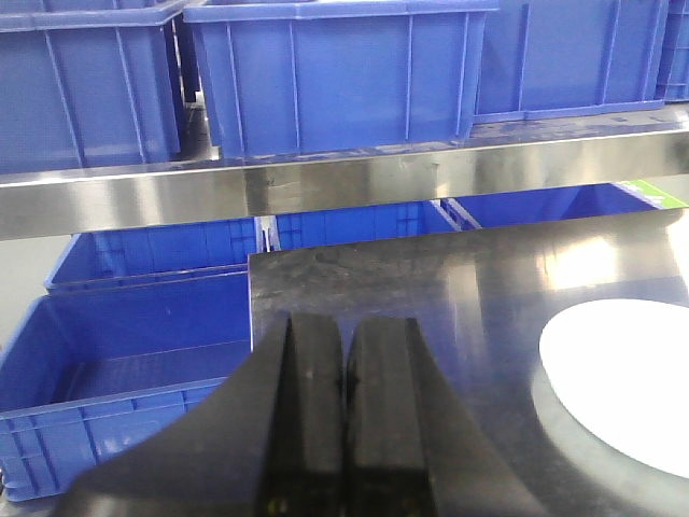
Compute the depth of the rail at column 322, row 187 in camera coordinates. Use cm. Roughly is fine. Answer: 59 cm
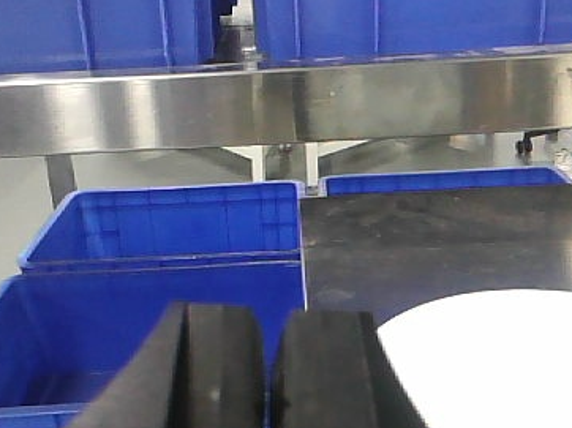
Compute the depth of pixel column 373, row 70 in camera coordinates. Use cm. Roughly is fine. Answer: 59 cm
